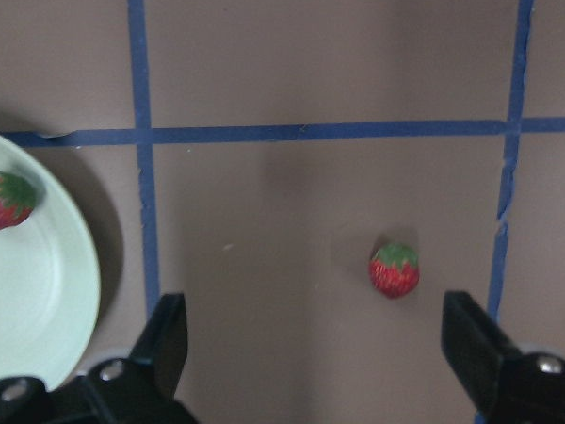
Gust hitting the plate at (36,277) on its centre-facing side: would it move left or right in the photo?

left

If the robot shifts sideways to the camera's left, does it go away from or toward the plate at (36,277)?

toward

